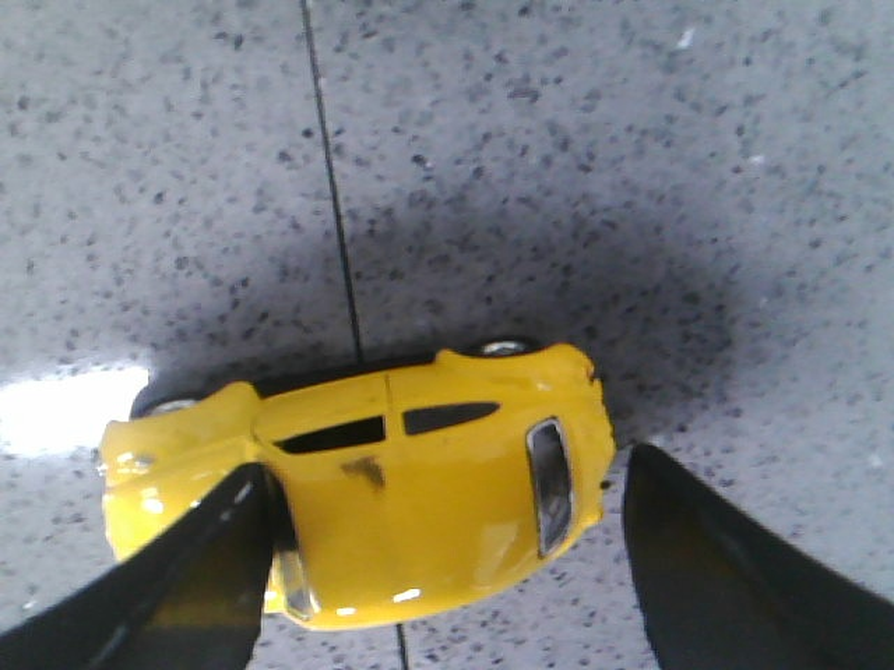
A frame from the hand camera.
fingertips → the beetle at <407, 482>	0.012 m.
